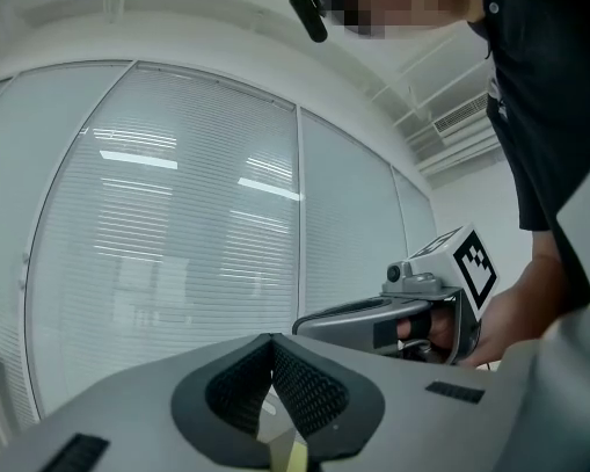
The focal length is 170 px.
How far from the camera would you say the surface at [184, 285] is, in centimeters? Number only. 51.6
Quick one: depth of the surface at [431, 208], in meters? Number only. 2.172
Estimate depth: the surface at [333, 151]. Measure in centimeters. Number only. 115.6
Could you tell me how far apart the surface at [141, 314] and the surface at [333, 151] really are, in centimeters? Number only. 135.9
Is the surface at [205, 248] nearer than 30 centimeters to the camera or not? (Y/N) N
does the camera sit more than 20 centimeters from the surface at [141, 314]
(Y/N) Y
